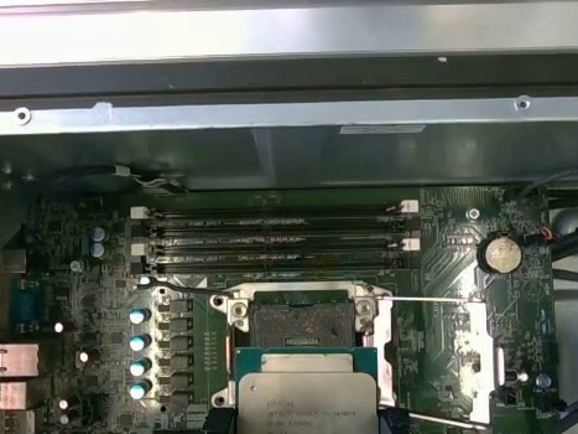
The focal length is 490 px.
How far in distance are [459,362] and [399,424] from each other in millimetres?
153

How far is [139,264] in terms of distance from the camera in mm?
262

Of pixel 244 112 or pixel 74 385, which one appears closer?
pixel 244 112

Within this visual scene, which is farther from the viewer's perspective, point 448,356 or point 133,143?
point 448,356

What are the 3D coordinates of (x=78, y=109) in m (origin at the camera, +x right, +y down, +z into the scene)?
(-0.059, -0.030, 0.136)

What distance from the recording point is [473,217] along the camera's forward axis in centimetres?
28.3

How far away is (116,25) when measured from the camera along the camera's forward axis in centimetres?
31.9

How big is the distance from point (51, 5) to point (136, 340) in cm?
22.5

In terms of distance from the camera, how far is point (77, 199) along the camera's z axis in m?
0.28

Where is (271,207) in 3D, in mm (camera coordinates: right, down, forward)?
(-10, -5, 282)

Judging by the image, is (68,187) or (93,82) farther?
(68,187)

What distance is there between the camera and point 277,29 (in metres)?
0.32

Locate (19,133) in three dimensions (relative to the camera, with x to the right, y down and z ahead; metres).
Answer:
(-0.076, -0.023, 0.136)

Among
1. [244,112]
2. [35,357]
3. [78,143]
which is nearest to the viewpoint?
[244,112]

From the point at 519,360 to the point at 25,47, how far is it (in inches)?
14.12

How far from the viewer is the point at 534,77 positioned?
13.7 cm

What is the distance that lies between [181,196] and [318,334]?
0.363ft

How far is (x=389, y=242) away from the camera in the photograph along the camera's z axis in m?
0.28

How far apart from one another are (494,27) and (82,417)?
341 mm

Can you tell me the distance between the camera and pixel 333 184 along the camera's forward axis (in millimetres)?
280

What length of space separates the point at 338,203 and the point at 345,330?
7.1 centimetres

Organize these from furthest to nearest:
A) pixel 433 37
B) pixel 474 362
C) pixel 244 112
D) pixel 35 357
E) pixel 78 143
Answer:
pixel 433 37 → pixel 474 362 → pixel 35 357 → pixel 78 143 → pixel 244 112

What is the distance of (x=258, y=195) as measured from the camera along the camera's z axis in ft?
0.93
